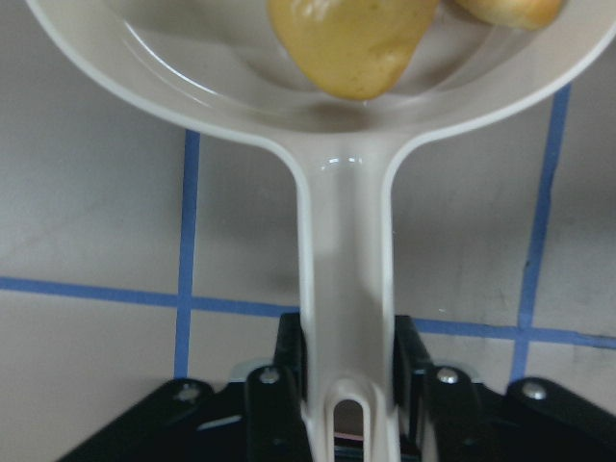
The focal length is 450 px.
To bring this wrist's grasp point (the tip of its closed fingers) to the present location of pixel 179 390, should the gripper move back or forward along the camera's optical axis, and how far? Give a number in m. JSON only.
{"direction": "back", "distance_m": 0.056}

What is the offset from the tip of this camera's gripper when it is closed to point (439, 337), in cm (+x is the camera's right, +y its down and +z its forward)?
(7.5, 3.6, 15.5)

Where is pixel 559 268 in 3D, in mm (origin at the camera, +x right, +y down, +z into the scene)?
(166, 26, 306)

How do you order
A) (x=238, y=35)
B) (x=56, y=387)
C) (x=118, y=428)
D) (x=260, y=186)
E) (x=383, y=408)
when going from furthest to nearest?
(x=56, y=387) → (x=260, y=186) → (x=238, y=35) → (x=383, y=408) → (x=118, y=428)

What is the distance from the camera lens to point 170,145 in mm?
302

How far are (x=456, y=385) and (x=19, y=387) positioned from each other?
34.1cm

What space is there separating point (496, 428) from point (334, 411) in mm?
75

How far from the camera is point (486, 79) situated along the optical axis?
18.6 centimetres

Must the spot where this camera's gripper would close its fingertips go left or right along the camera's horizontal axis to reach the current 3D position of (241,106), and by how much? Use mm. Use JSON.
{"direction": "left", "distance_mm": 43}

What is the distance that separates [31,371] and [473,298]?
0.320m

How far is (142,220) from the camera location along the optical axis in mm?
308

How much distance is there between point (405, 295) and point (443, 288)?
0.026m

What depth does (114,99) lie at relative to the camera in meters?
0.298

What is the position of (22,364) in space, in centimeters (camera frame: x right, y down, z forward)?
(-21.2, 9.7, 32.4)

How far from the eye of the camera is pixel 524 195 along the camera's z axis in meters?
0.300

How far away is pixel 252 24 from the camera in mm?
190

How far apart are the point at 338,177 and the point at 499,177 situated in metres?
0.188

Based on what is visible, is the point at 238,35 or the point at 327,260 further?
the point at 238,35

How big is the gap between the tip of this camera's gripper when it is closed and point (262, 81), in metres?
0.113

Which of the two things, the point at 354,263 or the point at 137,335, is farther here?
the point at 137,335

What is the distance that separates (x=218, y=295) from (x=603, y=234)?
0.870ft

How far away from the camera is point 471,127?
145 millimetres

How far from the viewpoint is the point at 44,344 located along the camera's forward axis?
0.321 m

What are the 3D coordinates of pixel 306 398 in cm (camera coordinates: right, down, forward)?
(-0.3, 5.3, 14.1)

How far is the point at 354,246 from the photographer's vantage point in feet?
0.494

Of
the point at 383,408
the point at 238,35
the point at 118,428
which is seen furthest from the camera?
the point at 238,35

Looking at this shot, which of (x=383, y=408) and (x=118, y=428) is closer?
(x=118, y=428)
